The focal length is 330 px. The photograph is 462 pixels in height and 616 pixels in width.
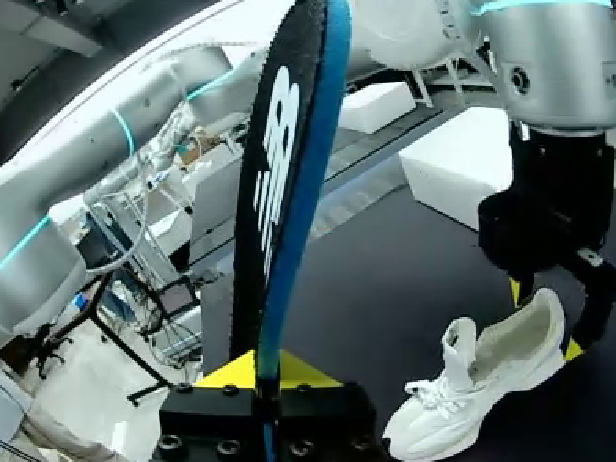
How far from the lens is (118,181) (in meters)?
1.57

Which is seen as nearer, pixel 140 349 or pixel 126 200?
pixel 126 200

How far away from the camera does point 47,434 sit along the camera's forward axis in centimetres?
85.8

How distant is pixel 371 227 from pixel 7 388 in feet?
4.86

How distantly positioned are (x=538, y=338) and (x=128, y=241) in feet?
7.19

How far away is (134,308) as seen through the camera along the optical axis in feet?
9.11

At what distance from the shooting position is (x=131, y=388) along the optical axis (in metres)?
1.97

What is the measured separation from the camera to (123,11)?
333.5cm

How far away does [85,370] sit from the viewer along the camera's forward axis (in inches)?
97.51

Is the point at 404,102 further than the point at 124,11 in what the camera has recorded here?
No

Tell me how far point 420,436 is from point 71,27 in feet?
13.84

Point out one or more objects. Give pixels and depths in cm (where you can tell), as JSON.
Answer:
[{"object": "shoe", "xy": [489, 379], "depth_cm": 30.1}, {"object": "insole", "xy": [285, 189]}]

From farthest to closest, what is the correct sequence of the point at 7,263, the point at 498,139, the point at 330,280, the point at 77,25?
the point at 77,25 → the point at 330,280 → the point at 498,139 → the point at 7,263

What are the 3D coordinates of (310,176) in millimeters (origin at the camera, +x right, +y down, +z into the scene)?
(1, -12, 73)

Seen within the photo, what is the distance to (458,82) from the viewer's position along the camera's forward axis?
3.65 m

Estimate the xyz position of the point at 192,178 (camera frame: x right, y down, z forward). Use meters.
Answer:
(-1.485, -0.688, 4.057)

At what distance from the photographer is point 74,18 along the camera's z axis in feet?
8.44

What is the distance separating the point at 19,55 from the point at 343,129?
4130 mm
